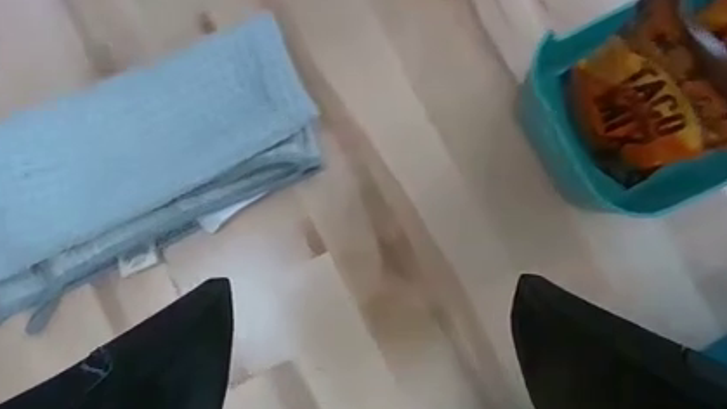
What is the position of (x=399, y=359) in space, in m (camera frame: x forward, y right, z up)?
(0.318, 0.020, -0.087)

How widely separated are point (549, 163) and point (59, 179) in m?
0.27

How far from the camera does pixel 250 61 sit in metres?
0.31

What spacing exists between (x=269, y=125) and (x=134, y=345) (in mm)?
232

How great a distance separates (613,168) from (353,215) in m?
0.15

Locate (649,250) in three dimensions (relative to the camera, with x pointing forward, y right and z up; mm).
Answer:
(330, 163, -26)

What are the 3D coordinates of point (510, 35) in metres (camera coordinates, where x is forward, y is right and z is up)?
(0.343, 0.087, 0.101)

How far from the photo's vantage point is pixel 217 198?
0.30m

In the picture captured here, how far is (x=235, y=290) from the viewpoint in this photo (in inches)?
12.57

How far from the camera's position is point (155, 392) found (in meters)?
0.07

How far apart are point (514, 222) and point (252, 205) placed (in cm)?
15.1

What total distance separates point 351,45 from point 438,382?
20.2cm

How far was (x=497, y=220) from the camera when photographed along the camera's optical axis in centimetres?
32.9

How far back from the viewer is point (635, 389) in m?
0.07

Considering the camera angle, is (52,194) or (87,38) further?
(87,38)

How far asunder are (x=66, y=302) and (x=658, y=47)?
325 millimetres

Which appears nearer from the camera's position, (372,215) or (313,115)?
(313,115)

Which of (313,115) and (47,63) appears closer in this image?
(313,115)

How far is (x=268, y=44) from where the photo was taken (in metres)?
0.31

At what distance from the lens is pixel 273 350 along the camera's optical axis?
31.6cm

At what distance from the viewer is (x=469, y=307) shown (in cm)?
32.3
